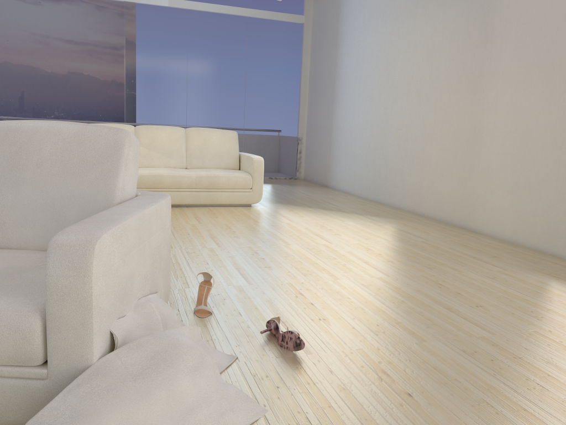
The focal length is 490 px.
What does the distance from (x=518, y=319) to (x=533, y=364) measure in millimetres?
533

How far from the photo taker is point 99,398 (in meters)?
1.20

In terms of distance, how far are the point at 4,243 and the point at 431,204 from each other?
4416mm

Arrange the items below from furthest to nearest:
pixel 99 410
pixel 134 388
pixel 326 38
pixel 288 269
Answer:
pixel 326 38 > pixel 288 269 > pixel 134 388 > pixel 99 410

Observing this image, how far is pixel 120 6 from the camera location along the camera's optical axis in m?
14.4

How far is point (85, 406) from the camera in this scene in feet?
3.86

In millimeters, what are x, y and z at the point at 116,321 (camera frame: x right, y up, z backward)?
(-483, -317, -1424)

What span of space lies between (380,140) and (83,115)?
981 cm

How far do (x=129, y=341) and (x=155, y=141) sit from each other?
14.8ft

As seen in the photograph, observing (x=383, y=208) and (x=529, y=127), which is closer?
(x=529, y=127)

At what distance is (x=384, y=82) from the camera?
20.5 feet

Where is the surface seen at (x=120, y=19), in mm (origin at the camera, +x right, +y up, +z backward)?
(-4630, 5497, -13989)

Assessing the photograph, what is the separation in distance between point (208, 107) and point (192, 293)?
6205 mm

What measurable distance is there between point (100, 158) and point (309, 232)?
266 cm

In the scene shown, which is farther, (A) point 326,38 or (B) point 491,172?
(A) point 326,38

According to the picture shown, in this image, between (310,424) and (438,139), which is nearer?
(310,424)

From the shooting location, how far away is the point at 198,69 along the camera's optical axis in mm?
8161

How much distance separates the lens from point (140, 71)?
7882 mm

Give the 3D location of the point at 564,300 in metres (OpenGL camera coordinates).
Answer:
(1.58, -0.49, -2.75)

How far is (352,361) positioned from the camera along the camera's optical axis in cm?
189

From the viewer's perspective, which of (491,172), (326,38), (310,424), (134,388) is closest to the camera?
(134,388)

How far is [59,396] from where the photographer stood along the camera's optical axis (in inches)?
47.4

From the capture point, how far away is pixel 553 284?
3063 millimetres
